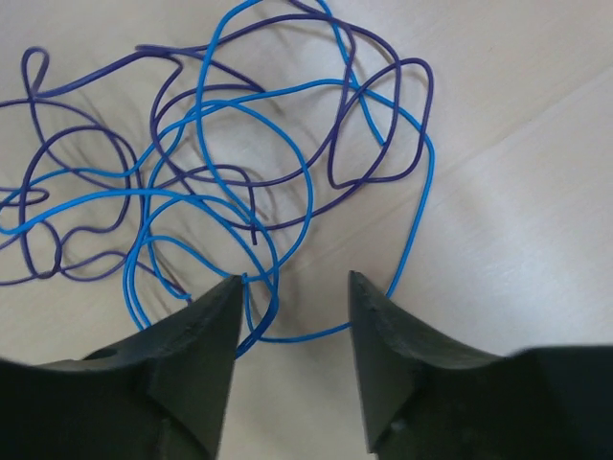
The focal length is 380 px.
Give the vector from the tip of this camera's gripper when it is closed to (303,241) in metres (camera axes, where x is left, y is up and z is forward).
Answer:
(-0.003, 0.015, 0.008)

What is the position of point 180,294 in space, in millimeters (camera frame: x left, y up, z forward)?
(58, -28, 171)

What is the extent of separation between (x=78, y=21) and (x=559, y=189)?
8.16 inches

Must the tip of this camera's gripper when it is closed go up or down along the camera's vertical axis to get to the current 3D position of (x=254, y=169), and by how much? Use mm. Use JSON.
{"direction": "up", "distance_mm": 45}

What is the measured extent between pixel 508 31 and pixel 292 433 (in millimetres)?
185

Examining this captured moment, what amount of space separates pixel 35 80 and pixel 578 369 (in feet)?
0.722

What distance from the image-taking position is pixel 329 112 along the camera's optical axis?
14.7cm

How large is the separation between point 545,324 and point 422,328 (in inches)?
3.27

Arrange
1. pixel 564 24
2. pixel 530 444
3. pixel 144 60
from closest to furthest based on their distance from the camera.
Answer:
1. pixel 530 444
2. pixel 564 24
3. pixel 144 60

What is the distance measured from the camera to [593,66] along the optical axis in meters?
0.125

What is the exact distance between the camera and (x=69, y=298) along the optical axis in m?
0.189

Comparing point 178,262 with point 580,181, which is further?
point 178,262

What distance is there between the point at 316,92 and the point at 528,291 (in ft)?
0.363

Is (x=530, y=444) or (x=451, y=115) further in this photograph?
(x=451, y=115)

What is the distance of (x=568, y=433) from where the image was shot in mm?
30

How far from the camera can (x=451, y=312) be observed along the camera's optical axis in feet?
0.489

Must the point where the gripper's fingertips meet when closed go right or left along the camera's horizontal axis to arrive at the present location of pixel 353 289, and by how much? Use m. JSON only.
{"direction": "right", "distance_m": 0.021}

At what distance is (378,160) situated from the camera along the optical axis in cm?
14.4

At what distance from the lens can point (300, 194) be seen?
0.506 ft

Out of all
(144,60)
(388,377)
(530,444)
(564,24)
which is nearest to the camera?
(530,444)

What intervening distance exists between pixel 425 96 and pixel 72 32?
0.506 feet

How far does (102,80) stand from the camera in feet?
0.544

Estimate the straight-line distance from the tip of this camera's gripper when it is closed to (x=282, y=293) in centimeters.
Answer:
1.7

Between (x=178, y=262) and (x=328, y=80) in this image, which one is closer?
(x=328, y=80)

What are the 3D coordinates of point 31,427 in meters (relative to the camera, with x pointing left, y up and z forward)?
(0.030, -0.021, 0.041)

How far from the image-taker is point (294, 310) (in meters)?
0.163

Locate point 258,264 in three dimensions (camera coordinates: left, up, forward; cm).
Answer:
(2.1, -1.4, 16.0)
